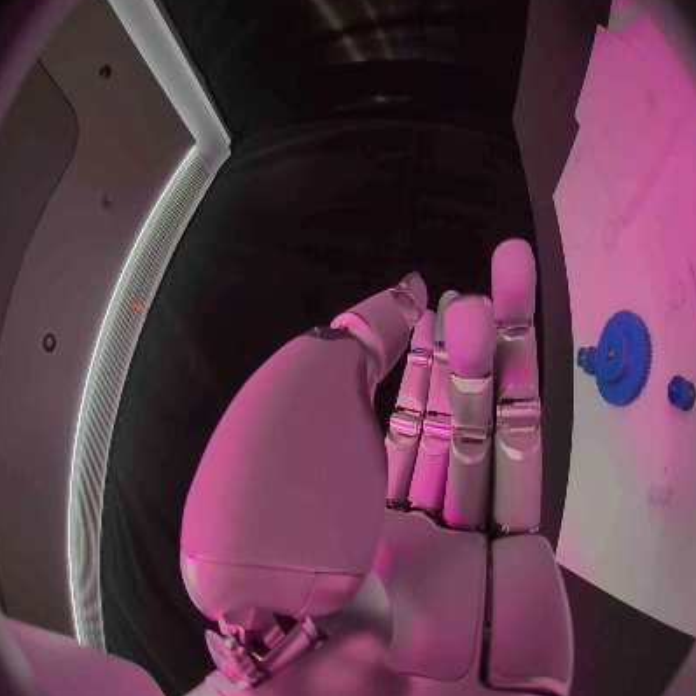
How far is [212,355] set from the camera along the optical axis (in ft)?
2.66

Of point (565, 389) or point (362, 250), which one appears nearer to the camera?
point (565, 389)

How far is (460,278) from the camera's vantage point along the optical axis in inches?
24.17

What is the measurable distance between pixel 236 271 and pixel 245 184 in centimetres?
56.2

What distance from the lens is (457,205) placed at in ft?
2.28

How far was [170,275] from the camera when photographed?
113.1 cm

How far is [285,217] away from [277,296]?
12.70 inches

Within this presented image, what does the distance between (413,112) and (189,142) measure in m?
1.46

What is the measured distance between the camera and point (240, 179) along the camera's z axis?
1.22m

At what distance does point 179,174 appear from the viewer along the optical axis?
1.20m

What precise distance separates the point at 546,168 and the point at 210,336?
41.58 inches

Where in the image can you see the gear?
(623, 357)

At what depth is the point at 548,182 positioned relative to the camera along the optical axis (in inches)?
10.58

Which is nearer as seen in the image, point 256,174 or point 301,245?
point 301,245

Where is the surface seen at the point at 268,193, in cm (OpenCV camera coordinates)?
(-39.1, -61.0, 104.8)

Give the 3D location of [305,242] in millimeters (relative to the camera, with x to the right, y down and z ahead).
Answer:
(-158, -312, 840)

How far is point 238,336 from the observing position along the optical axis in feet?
2.61

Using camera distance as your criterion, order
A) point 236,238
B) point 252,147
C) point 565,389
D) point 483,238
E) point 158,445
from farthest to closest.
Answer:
1. point 252,147
2. point 236,238
3. point 158,445
4. point 483,238
5. point 565,389
